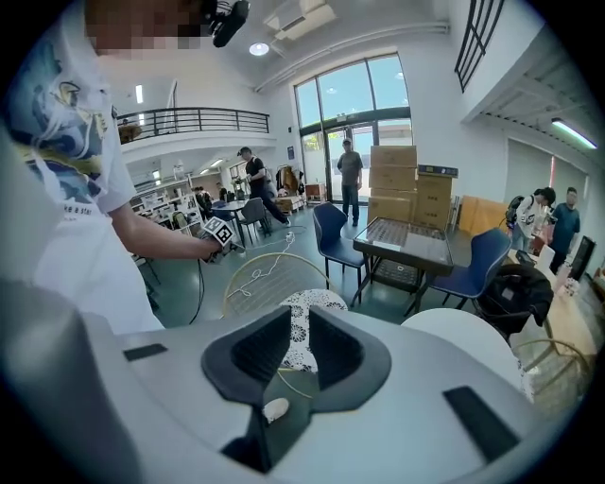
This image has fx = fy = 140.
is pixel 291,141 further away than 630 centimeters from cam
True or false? false
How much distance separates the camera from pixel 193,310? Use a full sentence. The scene depth at pixel 193,310 is 127 centimeters.
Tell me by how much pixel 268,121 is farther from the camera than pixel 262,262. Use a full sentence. In this image, pixel 268,121 is behind pixel 262,262 by roughly 254 centimeters.
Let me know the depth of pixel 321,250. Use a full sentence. In camera coordinates, pixel 321,250 has a depth of 128 centimeters.
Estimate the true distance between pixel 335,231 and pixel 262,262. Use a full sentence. The Euclidean distance from pixel 335,231 to pixel 262,262 measures 119 centimeters.
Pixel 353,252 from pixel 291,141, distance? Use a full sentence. Between pixel 353,252 and pixel 291,141, the distance is 485 centimeters.
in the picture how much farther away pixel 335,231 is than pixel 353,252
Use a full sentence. Pixel 335,231 is more remote from the camera than pixel 353,252 by 19 centimeters.
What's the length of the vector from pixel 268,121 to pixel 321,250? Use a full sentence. Taking depth into account, pixel 268,121 and pixel 321,250 are 593 centimeters apart.
